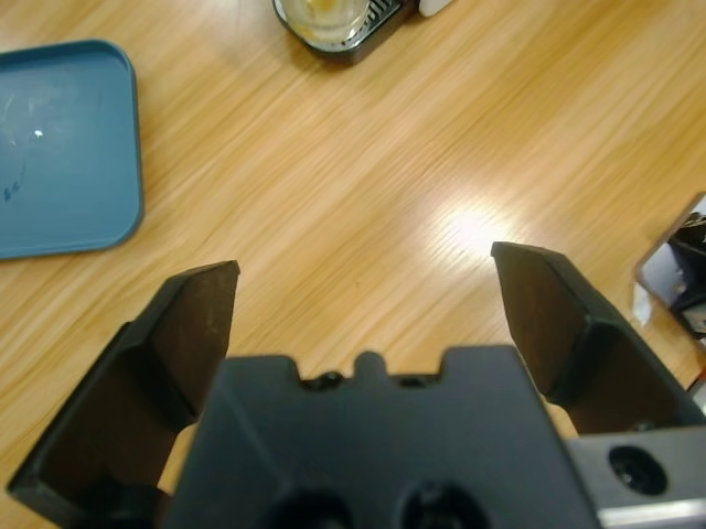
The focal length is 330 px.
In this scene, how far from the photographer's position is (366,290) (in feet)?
0.861

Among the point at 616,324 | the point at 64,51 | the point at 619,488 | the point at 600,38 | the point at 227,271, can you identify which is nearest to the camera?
the point at 619,488

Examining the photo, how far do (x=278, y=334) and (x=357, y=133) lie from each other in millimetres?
174

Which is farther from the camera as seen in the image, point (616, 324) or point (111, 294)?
point (111, 294)

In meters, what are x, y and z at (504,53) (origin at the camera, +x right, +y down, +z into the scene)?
(0.121, -0.196, 0.273)

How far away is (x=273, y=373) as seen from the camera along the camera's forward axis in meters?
0.058

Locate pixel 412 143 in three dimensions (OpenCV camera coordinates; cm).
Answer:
(4.2, -11.6, 26.8)

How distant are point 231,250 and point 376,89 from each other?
0.176m

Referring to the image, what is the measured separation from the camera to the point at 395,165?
0.266 m

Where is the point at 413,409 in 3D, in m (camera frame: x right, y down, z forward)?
(0.008, 0.019, 0.051)

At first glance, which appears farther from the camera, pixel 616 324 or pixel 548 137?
pixel 548 137

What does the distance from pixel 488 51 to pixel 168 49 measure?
26.3 cm

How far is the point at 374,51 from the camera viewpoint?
269 mm

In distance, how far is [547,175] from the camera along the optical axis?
271 mm

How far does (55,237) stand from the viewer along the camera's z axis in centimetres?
25.3

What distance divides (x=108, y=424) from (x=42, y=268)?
0.897ft

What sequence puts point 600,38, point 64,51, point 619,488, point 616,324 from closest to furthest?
point 619,488 → point 616,324 → point 64,51 → point 600,38

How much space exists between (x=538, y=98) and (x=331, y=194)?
0.192m

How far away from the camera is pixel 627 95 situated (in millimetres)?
276

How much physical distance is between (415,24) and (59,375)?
1.319ft

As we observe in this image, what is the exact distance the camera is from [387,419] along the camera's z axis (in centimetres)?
5.0

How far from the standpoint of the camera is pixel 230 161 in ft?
0.857
